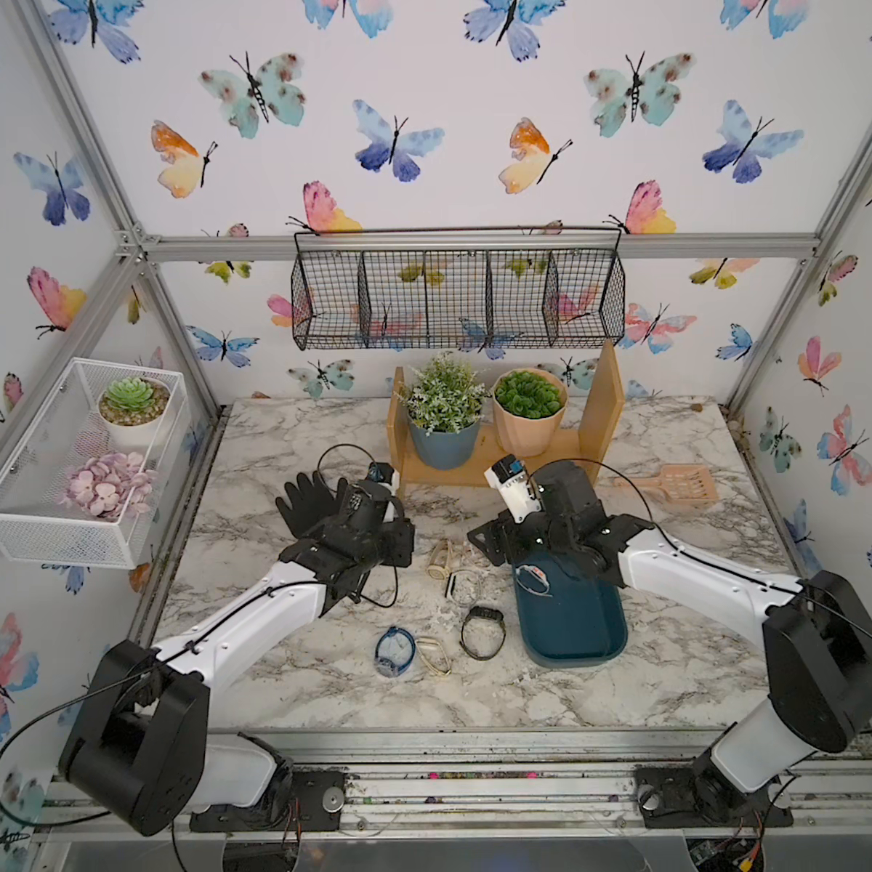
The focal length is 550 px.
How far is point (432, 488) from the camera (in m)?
1.096
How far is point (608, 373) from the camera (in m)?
0.870
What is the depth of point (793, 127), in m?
0.833
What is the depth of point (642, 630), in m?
0.912
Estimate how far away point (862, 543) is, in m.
0.876
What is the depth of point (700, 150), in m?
0.861
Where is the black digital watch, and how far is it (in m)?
(486, 611), 0.874 m
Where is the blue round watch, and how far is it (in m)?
(395, 647), 0.890 m
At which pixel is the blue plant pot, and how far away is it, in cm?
(447, 450), 104.4 cm
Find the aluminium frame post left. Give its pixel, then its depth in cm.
(140, 260), 94.7 cm
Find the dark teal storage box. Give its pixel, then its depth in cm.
(589, 628), 90.4 cm
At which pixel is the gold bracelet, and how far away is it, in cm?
(426, 642), 87.9 cm
